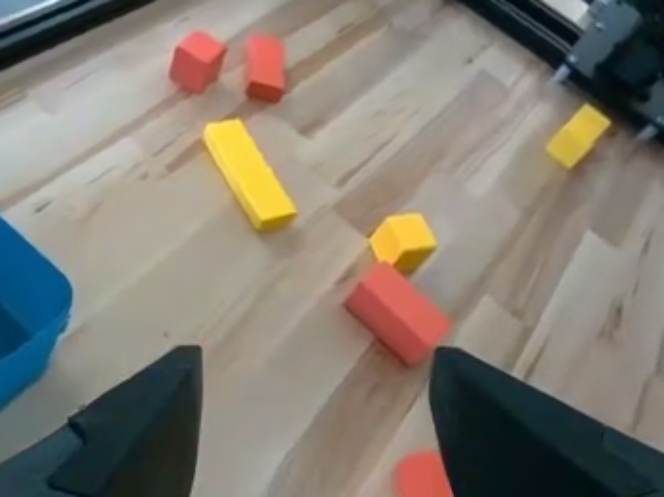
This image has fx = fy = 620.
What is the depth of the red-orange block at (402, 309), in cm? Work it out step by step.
Actual span ≈ 3.9 cm
Opposite edges: (376, 336), (419, 293)
Span in pixels = √((419 − 376)² + (336 − 293)²) = 61 px
Distance from the camera = focal length × actual span / span in pixels = 620 × 3.9 / 61 = 39.6 cm
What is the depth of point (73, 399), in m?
0.327
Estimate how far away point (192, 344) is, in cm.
36.6
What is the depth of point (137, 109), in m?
0.454
